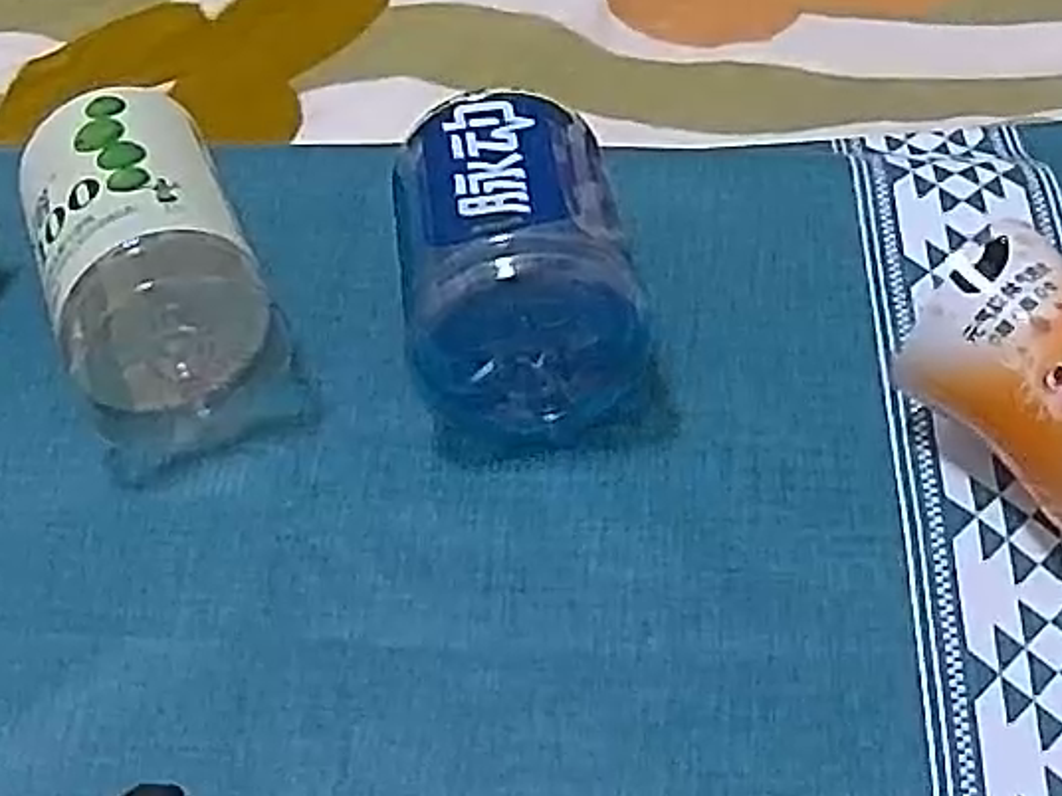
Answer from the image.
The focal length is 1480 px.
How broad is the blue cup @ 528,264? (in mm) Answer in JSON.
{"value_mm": 48}

